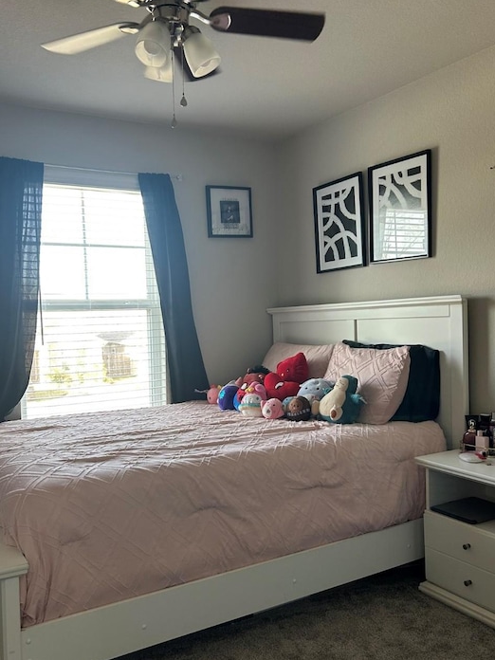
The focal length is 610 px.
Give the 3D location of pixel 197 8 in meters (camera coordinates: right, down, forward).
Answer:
(-0.20, -1.28, 2.46)

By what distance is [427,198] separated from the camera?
10.4ft

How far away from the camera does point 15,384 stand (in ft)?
10.9

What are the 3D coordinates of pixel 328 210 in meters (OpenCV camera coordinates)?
(0.51, -0.75, 3.85)

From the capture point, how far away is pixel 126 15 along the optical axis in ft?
8.16

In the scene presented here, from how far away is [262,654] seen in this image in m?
2.10

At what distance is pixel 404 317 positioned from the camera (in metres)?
3.21

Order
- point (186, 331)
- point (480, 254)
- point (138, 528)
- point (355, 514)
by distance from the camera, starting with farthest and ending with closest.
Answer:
point (186, 331) → point (480, 254) → point (355, 514) → point (138, 528)

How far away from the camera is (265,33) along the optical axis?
2.14 meters

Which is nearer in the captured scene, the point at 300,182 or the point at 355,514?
the point at 355,514

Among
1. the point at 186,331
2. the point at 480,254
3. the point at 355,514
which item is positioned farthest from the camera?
the point at 186,331

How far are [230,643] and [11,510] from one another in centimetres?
96

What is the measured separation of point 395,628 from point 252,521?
0.70m

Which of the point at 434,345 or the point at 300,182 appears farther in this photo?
the point at 300,182

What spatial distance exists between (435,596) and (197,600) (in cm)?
107

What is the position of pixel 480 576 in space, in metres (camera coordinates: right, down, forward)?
(0.91, 0.96, 2.33)

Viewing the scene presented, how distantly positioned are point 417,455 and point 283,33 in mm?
1819

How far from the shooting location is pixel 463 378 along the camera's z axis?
114 inches

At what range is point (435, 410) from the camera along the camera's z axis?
9.81 ft

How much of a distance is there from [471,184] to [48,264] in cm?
234

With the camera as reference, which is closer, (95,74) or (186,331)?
(95,74)

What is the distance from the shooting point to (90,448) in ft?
7.92

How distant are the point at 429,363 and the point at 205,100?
1.91m
